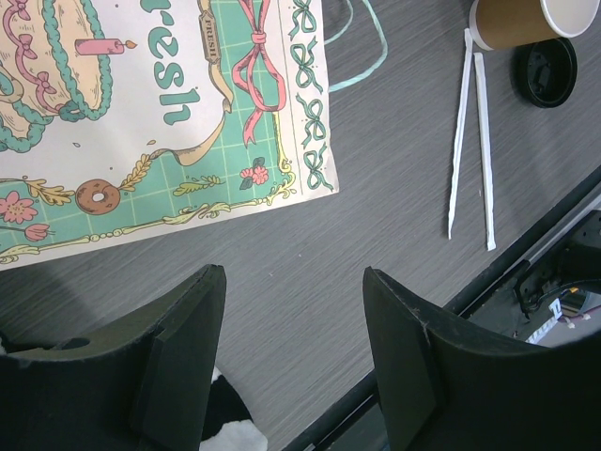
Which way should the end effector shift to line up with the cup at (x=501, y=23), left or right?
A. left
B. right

B. right

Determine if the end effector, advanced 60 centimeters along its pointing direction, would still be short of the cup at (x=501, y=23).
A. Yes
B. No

B. No

